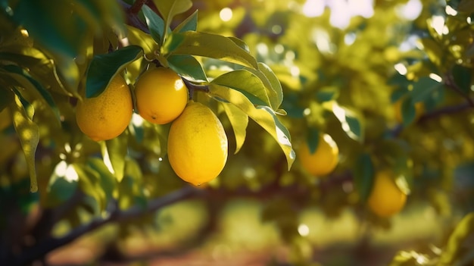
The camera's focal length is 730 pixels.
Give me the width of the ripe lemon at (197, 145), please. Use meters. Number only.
0.060
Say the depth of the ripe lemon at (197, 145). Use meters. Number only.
0.736
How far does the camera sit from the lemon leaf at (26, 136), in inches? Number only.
28.9
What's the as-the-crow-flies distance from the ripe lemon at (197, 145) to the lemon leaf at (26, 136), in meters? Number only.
0.171
